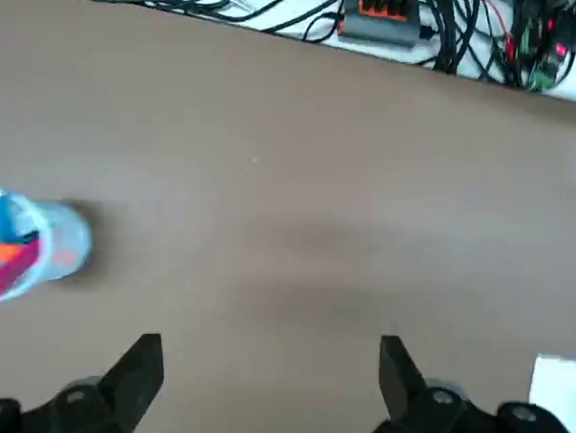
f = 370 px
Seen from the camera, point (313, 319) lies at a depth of 43.6 centimeters.
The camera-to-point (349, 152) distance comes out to 44.1 centimeters.
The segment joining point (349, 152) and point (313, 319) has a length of 20.2 centimeters.
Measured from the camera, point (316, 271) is 43.6 centimeters away.
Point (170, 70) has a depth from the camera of 41.4 centimeters.
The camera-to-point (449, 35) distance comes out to 44.7 centimeters.
